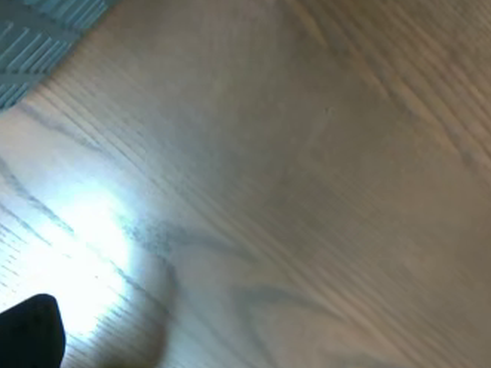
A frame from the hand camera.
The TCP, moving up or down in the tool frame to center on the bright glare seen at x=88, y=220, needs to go 14.7 cm down.
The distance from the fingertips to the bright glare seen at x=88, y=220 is 33.6 cm.
